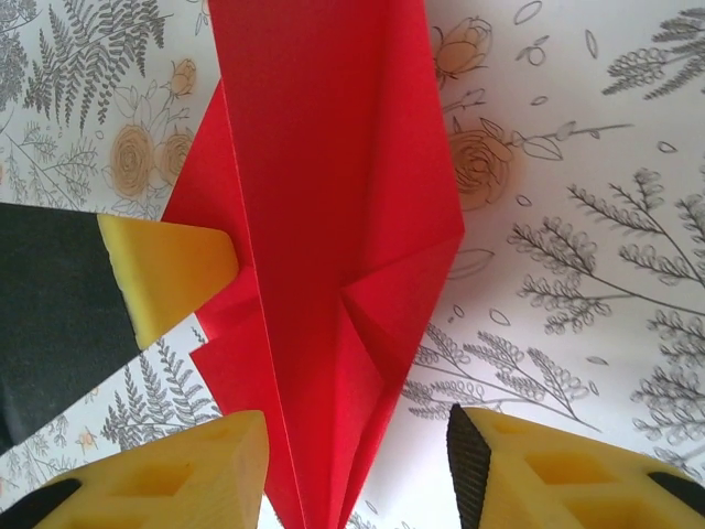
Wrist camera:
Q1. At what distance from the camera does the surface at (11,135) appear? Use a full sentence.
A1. The surface at (11,135) has a depth from the camera of 0.310 metres.

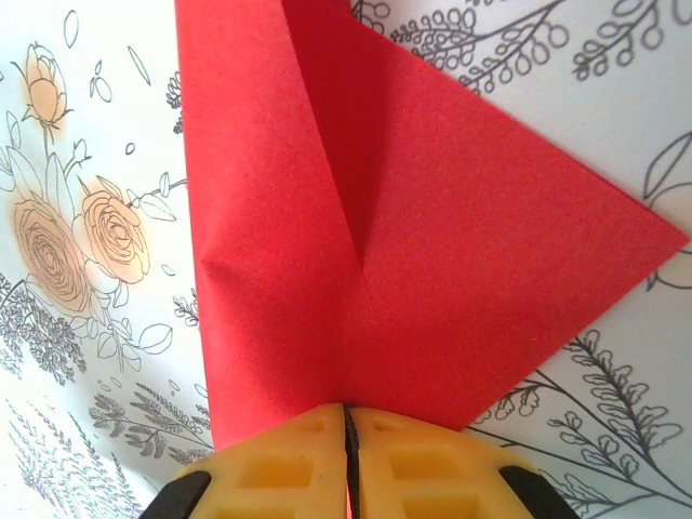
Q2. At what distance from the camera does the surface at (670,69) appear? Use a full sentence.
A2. The surface at (670,69) has a depth from the camera of 0.046 metres.

